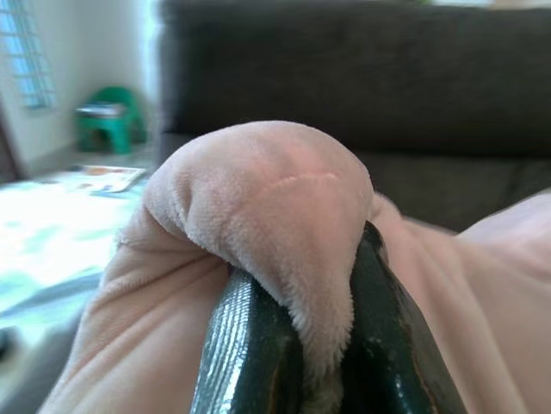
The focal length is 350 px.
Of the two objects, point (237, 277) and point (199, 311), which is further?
point (199, 311)

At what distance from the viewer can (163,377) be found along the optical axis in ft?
0.29

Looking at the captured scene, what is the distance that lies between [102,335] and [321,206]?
0.08 metres

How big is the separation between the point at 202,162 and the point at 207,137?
0.01 m

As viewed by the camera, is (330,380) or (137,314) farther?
(137,314)

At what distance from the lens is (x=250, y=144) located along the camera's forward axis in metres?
0.07

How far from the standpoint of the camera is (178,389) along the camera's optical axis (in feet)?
0.28

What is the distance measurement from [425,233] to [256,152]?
0.258 feet

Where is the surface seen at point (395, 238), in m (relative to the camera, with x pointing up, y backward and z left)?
(-0.011, -0.108, -0.037)

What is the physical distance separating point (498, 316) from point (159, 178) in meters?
0.10

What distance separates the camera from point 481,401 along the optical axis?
3.19 inches

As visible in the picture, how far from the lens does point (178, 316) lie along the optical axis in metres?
0.10

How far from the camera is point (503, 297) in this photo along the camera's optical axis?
106mm

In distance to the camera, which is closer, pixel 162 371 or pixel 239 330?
pixel 239 330

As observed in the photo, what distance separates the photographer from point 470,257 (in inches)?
4.62

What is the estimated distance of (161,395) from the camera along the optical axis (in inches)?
3.33

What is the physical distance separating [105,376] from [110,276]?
0.03 m

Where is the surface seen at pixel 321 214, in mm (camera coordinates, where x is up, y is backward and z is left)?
(-2, -60, -8)

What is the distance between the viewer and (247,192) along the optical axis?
0.198 feet

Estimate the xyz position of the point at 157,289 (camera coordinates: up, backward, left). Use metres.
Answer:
(-0.026, -0.105, 0.036)
